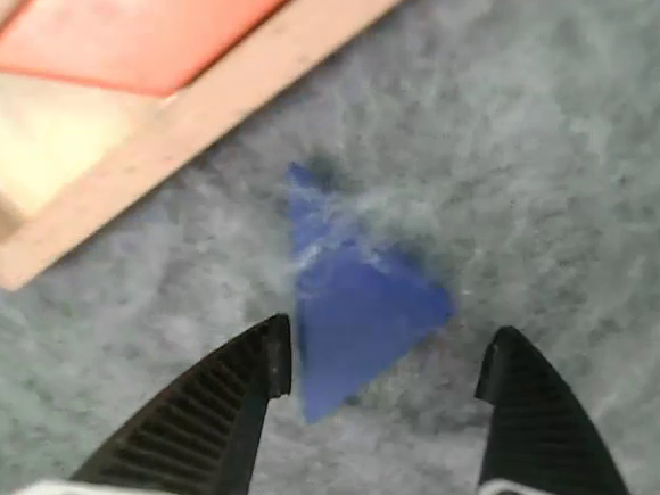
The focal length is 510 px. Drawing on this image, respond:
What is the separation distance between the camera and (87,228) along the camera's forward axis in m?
0.11

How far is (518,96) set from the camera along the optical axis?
94 mm

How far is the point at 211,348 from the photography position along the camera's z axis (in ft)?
0.43

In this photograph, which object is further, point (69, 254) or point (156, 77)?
point (69, 254)

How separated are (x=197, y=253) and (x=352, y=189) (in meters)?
0.04

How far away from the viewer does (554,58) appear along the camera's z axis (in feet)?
0.30

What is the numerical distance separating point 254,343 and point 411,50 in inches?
2.65

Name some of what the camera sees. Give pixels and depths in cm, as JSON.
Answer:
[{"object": "blue triangle", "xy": [360, 307], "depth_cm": 11.6}]

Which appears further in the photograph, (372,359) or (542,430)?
(372,359)

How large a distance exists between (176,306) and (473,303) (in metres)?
0.07

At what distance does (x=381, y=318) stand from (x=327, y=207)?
0.03m

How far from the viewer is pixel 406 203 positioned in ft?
0.35

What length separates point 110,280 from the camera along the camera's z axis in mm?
124

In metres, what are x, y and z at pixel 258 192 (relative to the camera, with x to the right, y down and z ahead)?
(-0.015, -0.012, 0.109)

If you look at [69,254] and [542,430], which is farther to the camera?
[69,254]

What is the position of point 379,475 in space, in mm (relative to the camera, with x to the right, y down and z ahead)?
(14, 66, 149)

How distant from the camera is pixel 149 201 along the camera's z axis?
0.11 meters

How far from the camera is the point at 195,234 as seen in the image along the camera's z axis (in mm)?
116
